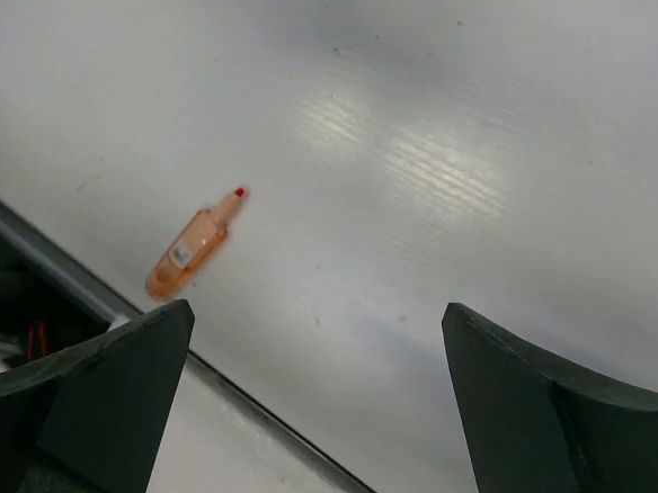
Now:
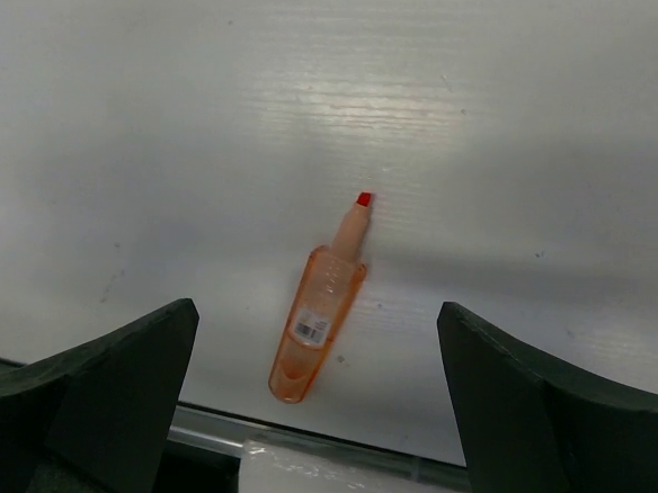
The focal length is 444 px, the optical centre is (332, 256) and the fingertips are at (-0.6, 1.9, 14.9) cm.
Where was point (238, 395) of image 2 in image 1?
[124, 278]
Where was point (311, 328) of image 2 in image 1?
[180, 254]
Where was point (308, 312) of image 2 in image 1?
[182, 244]
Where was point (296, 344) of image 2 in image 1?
[169, 262]
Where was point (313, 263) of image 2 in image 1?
[197, 218]
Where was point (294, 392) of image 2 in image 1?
[158, 292]
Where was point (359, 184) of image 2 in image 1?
[243, 179]
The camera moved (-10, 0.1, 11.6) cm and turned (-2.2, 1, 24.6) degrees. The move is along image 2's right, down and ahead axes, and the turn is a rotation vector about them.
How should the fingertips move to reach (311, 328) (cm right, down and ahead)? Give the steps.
In image 1: (180, 254)
Lens distortion: small
Without the rotation = (180, 254) rotated by (2.2, -1, -24.6) degrees = (181, 303)
Shift in x = 181 - 311 = -130 px
Pixels from centre = 181 - 332 = -151 px
Depth = (focal length * move right - pixels from centre * move ahead) / shift = (444 * (-10) - (-151) * 11.6) / (-130) = (-4440 - (-1751.6)) / (-130) = -2688.4 / (-130) = 20.7 cm
Right of the camera = (x - centre x) * depth / focal length = (311 - 332) * 20.7 / 444 = -1.0 cm
Down from the camera = (y - centre y) * depth / focal length = (328 - 256) * 20.7 / 444 = 3.4 cm
Offset = (right, down, depth) - fingertips = (-1.0, 3.4, 20.7) - (-0.6, 1.9, 14.9) = (-0.4, 1.5, 5.8) cm
Between the fingers? no
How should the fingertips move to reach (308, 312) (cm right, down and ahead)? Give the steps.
In image 1: (182, 244)
Lens distortion: small
Without the rotation = (182, 244) rotated by (2.2, -1, -24.6) degrees = (179, 293)
Shift in x = 179 - 308 = -129 px
Pixels from centre = 179 - 332 = -153 px
Depth = (focal length * move right - pixels from centre * move ahead) / shift = (444 * (-10) - (-153) * 11.6) / (-129) = (-4440 - (-1774.8)) / (-129) = -2665.2 / (-129) = 20.7 cm
Right of the camera = (x - centre x) * depth / focal length = (308 - 332) * 20.7 / 444 = -1.1 cm
Down from the camera = (y - centre y) * depth / focal length = (312 - 256) * 20.7 / 444 = 2.6 cm
Offset = (right, down, depth) - fingertips = (-1.1, 2.6, 20.7) - (-0.6, 1.9, 14.9) = (-0.5, 0.7, 5.8) cm
Between the fingers? no
